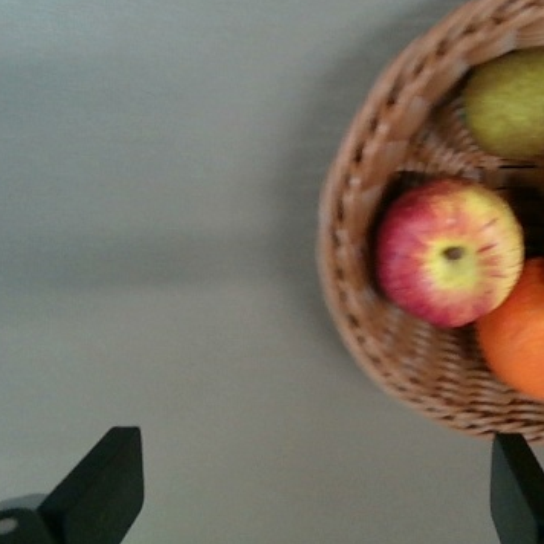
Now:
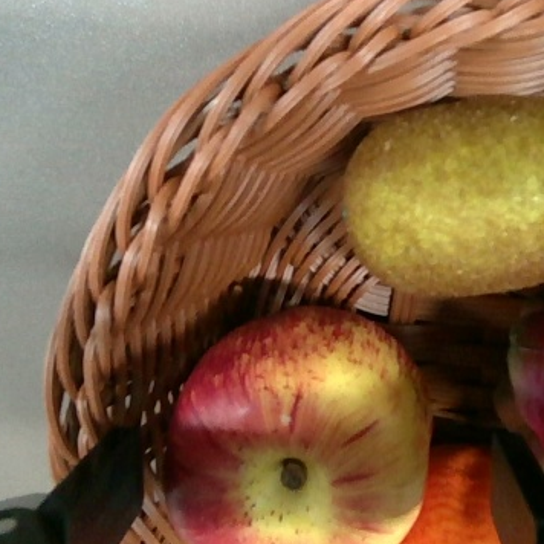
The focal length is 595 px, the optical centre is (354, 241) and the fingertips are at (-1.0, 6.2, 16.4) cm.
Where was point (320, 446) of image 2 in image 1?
[469, 233]
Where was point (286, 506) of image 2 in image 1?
[452, 270]
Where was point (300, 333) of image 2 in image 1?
[447, 183]
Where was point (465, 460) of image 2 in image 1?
[537, 260]
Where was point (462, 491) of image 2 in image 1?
[538, 272]
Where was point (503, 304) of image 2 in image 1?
out of view
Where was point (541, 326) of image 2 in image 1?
out of view
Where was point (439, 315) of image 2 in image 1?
[512, 183]
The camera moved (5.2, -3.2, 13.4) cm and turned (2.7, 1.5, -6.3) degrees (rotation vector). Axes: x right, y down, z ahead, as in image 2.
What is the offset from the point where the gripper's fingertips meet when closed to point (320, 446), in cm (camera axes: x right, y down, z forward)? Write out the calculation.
Match in image 1: (469, 233)
Lens distortion: small
Without the rotation = (469, 233) rotated by (-2.7, -1.5, 6.3) degrees = (452, 273)
Shift in y = 273 - 446 = -173 px
Pixels from centre = 273 - 241 = 32 px
Depth = (focal length · move down - pixels from centre · move ahead) / shift = (595 · (-3.2) - 32 · 13.4) / (-173) = (-1904 - 428.8) / (-173) = -2332.8 / (-173) = 13.5 cm
Right of the camera = (x - centre x) · depth / focal length = (320 - 354) · 13.5 / 595 = -0.8 cm
Down from the camera = (y - centre y) · depth / focal length = (446 - 241) · 13.5 / 595 = 4.7 cm
Offset = (right, down, depth) - fingertips = (-0.8, 4.7, 13.5) - (-1.0, 6.2, 16.4) = (0.2, -1.5, -2.9) cm
Between the fingers? maybe
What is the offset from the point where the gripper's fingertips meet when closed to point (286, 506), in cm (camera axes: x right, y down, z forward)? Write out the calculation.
Match in image 1: (452, 270)
Lens distortion: small
Without the rotation = (452, 270) rotated by (-2.7, -1.5, 6.3) degrees = (431, 308)
Shift in y = 308 - 506 = -198 px
Pixels from centre = 308 - 241 = 67 px
Depth = (focal length · move down - pixels from centre · move ahead) / shift = (595 · (-3.2) - 67 · 13.4) / (-198) = (-1904 - 897.8) / (-198) = -2801.8 / (-198) = 14.2 cm
Right of the camera = (x - centre x) · depth / focal length = (286 - 354) · 14.2 / 595 = -1.6 cm
Down from the camera = (y - centre y) · depth / focal length = (506 - 241) · 14.2 / 595 = 6.3 cm
Offset = (right, down, depth) - fingertips = (-1.6, 6.3, 14.2) - (-1.0, 6.2, 16.4) = (-0.6, 0.1, -2.2) cm
Between the fingers? yes
